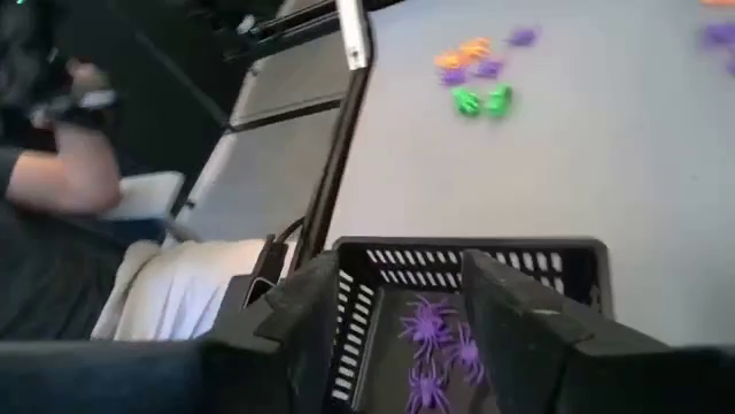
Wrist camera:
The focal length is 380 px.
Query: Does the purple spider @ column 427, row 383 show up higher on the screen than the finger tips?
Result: No.
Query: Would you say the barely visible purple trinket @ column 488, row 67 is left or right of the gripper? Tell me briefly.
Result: Right, that's it.
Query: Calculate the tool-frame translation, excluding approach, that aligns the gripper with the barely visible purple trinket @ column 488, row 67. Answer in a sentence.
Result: You'd move 10.3 cm right and 5.7 cm up.
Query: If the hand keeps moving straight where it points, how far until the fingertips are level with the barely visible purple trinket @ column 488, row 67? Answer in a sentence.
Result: That'd be 28.0 cm.
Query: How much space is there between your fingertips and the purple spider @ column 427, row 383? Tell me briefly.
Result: About 14.4 cm from the purple spider @ column 427, row 383.
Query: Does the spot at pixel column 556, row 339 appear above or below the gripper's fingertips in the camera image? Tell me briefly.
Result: In the camera image, the spot at pixel column 556, row 339 is below the gripper's fingertips.
